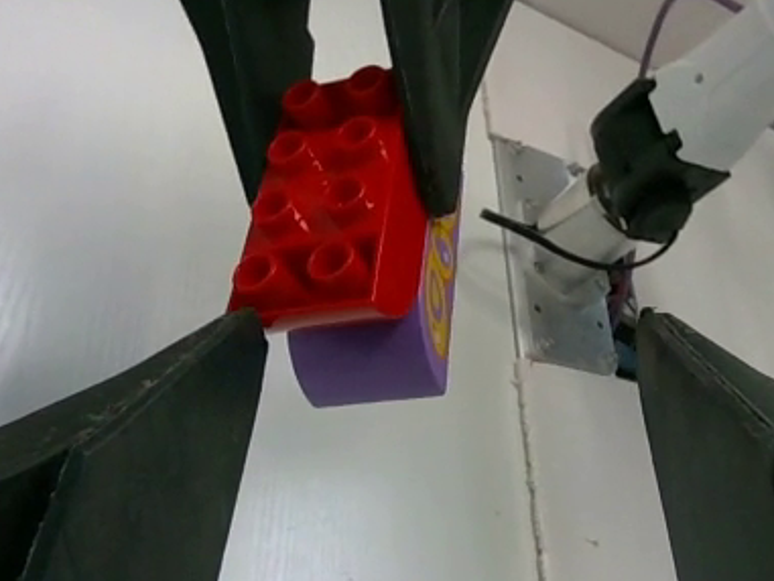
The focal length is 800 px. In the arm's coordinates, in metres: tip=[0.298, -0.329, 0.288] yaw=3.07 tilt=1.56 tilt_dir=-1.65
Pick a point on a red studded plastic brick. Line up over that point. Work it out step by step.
Red studded plastic brick: at (340, 224)
Where the gripper would land: (397, 375)
Gap right in the image ≈ -0.021 m
Gap up in the image ≈ 0.021 m
Image right, in the arm's axes = (cos(yaw), sin(yaw)) = (cos(3.07), sin(3.07)) = (-0.997, 0.072)
Image up, in the arm's axes = (-sin(yaw), cos(yaw)) = (-0.072, -0.997)
Move = gap right · image right + gap up · image up = -0.021 · (-0.997, 0.072) + 0.021 · (-0.072, -0.997) = (0.019, -0.022) m
Target = tip + move = (0.298, -0.329) + (0.019, -0.022) = (0.317, -0.351) m
Distance to move = √(0.019² + (-0.022)²) = 0.029 m
Lined up before moving (within 0.02 m)? 0.029 ≥ 0.02, so no
